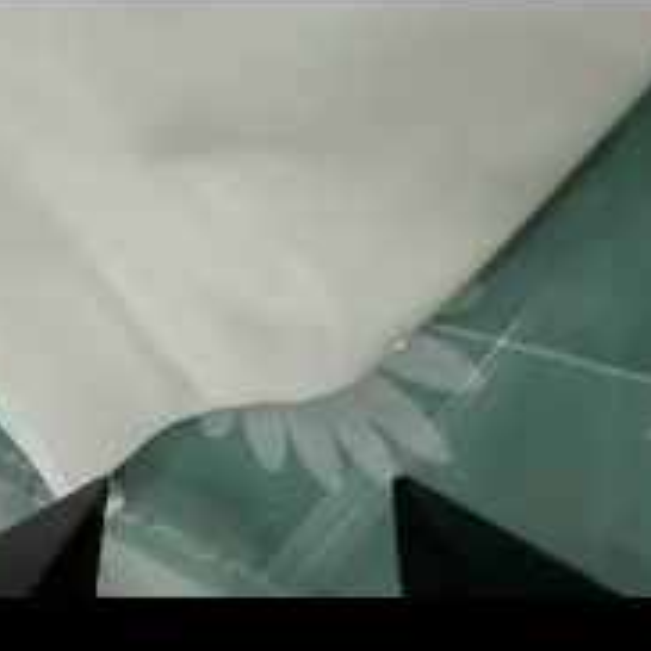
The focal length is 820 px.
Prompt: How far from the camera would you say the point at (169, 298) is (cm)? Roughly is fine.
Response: 24 cm

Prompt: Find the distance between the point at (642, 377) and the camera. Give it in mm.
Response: 167 mm

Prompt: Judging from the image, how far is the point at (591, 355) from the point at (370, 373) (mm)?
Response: 57 mm

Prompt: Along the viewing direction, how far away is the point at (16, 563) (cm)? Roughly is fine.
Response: 14 cm

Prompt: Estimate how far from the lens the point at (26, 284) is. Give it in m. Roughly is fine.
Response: 0.28 m

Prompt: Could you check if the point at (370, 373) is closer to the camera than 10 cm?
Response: no

